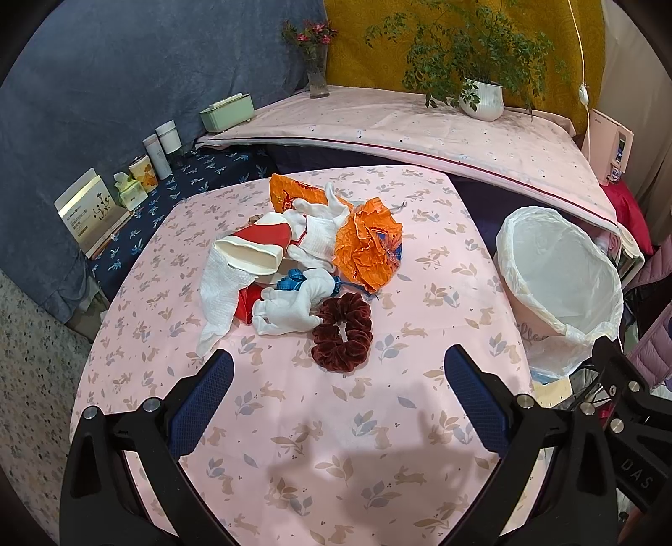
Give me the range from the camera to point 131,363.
approx. 11.0 inches

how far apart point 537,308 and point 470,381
approx. 9.5 inches

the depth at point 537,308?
approx. 9.3 inches

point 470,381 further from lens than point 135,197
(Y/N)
N

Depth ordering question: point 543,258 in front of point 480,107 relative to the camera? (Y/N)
Y

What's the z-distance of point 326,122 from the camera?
approx. 27.1 inches

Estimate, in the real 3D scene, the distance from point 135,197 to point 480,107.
approx. 47.1 inches

